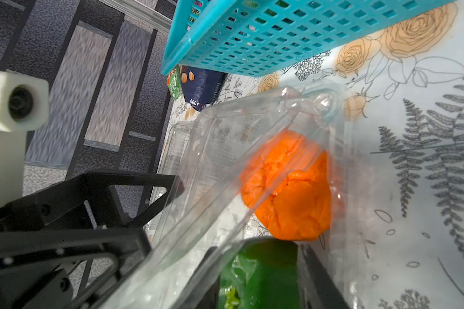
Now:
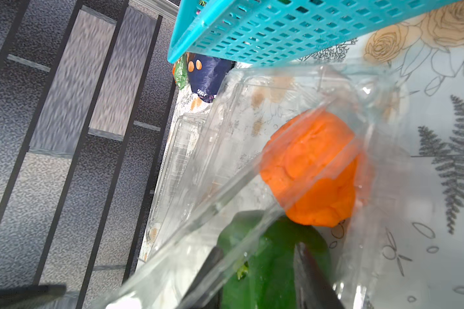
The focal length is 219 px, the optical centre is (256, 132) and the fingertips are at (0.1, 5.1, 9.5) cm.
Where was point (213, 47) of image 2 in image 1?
[202, 60]
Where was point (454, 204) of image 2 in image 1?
[406, 191]
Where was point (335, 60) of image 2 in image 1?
[313, 70]
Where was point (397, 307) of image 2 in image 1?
[364, 286]
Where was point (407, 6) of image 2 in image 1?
[365, 24]
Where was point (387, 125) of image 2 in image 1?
[354, 127]
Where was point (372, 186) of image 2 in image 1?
[342, 182]
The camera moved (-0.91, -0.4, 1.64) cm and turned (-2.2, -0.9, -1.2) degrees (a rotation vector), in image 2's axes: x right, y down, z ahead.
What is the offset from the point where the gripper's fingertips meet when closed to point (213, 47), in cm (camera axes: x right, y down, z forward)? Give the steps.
Same point in image 1: (202, 60)
Lens distortion: small
With the camera's turn undone = (202, 60) rotated by (2.2, 0.9, 1.2) degrees = (207, 50)
Shift in x = 207 − 213 = -6 px, too small to triangulate
Depth by eye ≈ 19.2 cm
Right of the camera ≈ -3.8 cm
Down from the camera ≈ -7.0 cm
Offset = (right, down, depth) − fingertips = (-3.8, -7.0, 19.2) − (0.1, 5.1, 9.5) = (-3.9, -12.1, 9.7) cm
Between the fingers? no
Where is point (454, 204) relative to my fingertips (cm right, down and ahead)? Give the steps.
Same point in image 1: (406, 191)
Lens distortion: small
With the camera's turn undone = (406, 191) rotated by (2.2, 0.9, 1.2) degrees = (408, 186)
Shift in x = 408 − 454 = -46 px
Pixels from centre = 408 − 256 = 152 px
Depth = (focal length × move right − pixels from centre × move ahead) / shift = (219 × (-0.91) − 152 × 1.64) / (-46) = (-199.29 − 249.28) / (-46) = -448.57 / (-46) = 9.8 cm
Right of the camera ≈ 8.9 cm
Down from the camera ≈ 3.0 cm
Offset = (right, down, depth) − fingertips = (8.9, 3.0, 9.8) − (0.1, 5.1, 9.5) = (8.8, -2.1, 0.3) cm
Between the fingers? no
